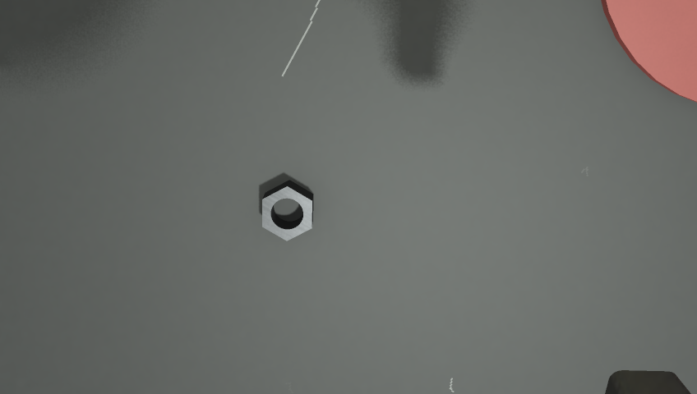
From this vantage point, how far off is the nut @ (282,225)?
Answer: The picture puts the nut @ (282,225) at a depth of 211 millimetres.
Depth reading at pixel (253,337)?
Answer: Pixel (253,337) appears at a camera distance of 229 millimetres.
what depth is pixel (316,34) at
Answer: Relative to the camera, pixel (316,34) sits at a depth of 200 millimetres.
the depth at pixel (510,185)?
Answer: Pixel (510,185) has a depth from the camera of 213 millimetres.
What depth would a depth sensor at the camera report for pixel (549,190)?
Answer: The distance between the lens and pixel (549,190) is 214 millimetres.
